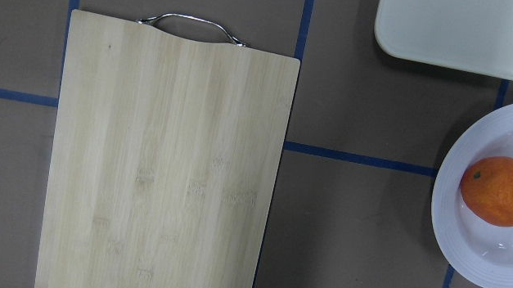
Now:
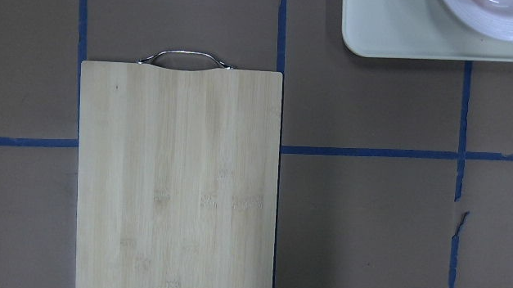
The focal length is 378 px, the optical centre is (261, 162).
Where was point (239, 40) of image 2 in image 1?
[257, 14]
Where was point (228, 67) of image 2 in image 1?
[240, 44]
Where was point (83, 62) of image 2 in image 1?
[74, 11]
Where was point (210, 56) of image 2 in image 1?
[222, 28]
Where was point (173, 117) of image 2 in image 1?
[170, 91]
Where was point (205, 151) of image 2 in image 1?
[201, 135]
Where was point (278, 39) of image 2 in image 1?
[302, 21]
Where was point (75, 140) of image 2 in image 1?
[55, 99]
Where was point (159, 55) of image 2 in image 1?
[164, 17]
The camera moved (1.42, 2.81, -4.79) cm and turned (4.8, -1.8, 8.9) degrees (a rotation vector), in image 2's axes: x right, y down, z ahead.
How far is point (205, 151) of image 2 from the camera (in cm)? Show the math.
Same point in image 1: (201, 135)
Lens distortion: small
Corrected for the turn = (201, 135) rotated by (-4.8, 1.8, -8.9) degrees = (212, 175)
Shift in y = 175 - 151 = 24 px
Pixels from centre = 175 - 162 = 13 px
Depth = (focal length * move down - pixels from centre * move ahead) / shift = (378 * 2.81 - 13 * (-4.79)) / 24 = (1062.18 - (-62.27)) / 24 = 1124.45 / 24 = 46.9 cm
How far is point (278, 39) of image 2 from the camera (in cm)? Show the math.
Same point in image 1: (302, 21)
Lens distortion: small
Corrected for the turn = (302, 21) rotated by (-4.8, 1.8, -8.9) degrees = (293, 50)
Shift in x = 293 - 278 = 15 px
Pixels from centre = 293 - 261 = 32 px
Depth = (focal length * move right - pixels from centre * move ahead) / shift = (378 * 1.42 - 32 * (-4.79)) / 15 = (536.76 - (-153.28)) / 15 = 690.04 / 15 = 46.0 cm
